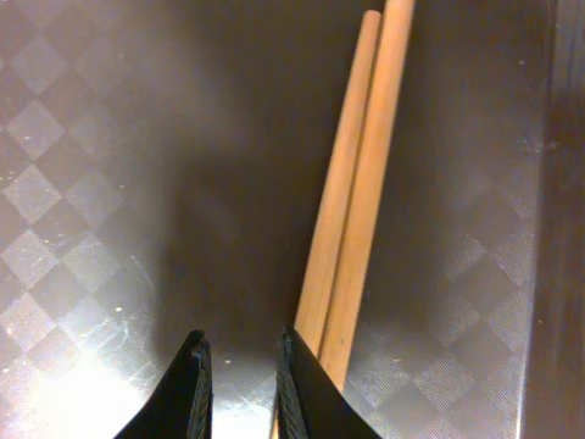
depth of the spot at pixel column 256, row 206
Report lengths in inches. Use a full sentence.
The camera is separated from the spot at pixel column 256, row 206 by 4.2 in.
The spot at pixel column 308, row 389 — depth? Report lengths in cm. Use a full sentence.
The estimated depth of the spot at pixel column 308, row 389 from the camera is 7.1 cm.
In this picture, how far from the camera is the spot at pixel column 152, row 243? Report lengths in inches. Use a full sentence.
Looking through the camera, the spot at pixel column 152, row 243 is about 4.1 in away.
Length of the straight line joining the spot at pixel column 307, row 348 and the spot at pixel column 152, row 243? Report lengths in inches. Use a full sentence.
The spot at pixel column 307, row 348 and the spot at pixel column 152, row 243 sit about 1.9 in from each other.
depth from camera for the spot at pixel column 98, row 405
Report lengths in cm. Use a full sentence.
Relative to the camera, the spot at pixel column 98, row 405 sits at a depth of 10.4 cm.
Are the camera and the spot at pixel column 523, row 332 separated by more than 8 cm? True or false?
true
